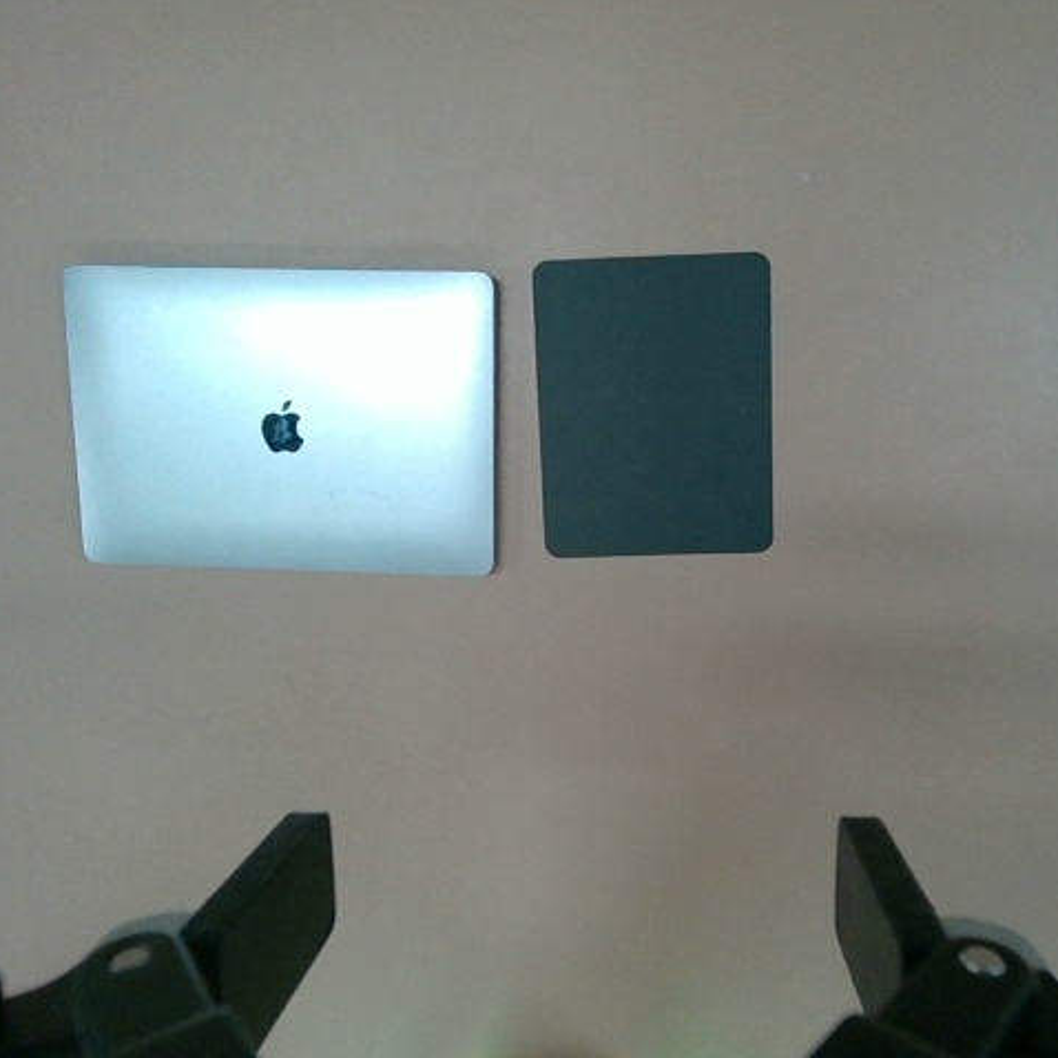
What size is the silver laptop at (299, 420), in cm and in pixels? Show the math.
Actual size ≈ 30.5 cm
Endpoints: (73, 416), (492, 424)
Size in the image = √((492 - 73)² + (424 - 416)²) = 419 px
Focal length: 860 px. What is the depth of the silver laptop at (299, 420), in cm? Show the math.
Distance from the camera = focal length × actual size / size in the image = 860 × 30.5 / 419 = 62.6 cm
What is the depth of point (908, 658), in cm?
62.8
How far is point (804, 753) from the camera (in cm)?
64.1
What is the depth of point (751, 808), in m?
0.649
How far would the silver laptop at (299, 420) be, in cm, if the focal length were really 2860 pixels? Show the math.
Distance from the camera = focal length × actual size / size in the image = 2860 × 30.5 / 419 = 208.2 cm
